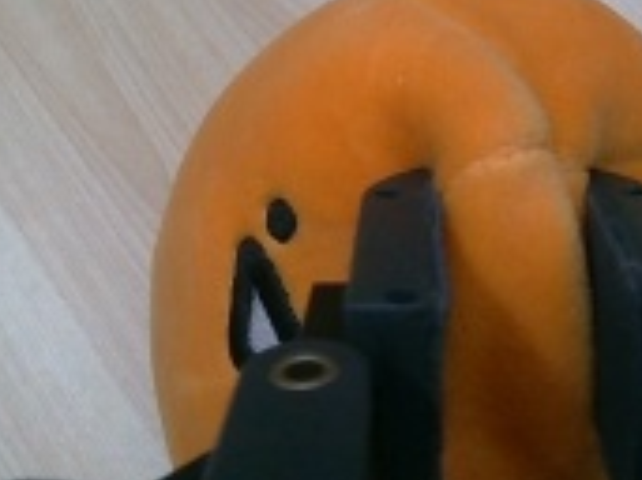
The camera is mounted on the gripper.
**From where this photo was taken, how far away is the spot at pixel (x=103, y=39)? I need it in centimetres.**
27.1 cm

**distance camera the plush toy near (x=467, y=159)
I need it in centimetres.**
8.9 cm

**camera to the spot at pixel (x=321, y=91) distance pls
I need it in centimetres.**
11.4 cm

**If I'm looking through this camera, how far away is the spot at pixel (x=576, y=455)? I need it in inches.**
3.4 in

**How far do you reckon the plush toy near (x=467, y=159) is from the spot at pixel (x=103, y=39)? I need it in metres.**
0.209 m

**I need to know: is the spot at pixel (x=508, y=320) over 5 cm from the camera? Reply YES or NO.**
YES

